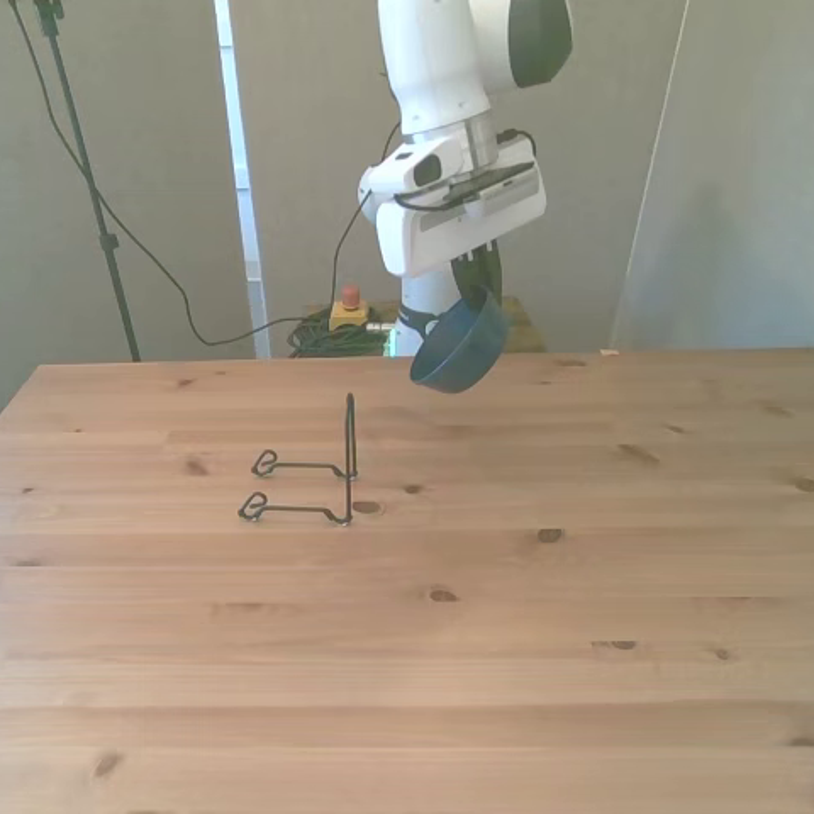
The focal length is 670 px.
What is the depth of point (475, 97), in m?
0.610
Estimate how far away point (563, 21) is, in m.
0.631
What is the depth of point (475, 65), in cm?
60.3
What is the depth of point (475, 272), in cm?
69.5
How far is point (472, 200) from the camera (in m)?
0.666
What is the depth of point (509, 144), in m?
0.688
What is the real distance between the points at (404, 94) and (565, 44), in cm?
17.2
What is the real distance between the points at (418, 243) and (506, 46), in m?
0.206
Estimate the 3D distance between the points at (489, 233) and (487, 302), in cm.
7.3
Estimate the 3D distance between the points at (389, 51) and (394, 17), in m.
0.028
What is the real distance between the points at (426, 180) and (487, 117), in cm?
8.4
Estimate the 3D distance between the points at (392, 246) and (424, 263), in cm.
3.6
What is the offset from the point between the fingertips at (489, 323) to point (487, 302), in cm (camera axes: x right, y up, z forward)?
-0.7, 1.9, -2.3
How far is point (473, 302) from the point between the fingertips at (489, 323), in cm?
3.3
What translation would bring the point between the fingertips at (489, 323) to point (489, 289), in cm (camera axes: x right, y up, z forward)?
-0.6, 3.3, -2.4
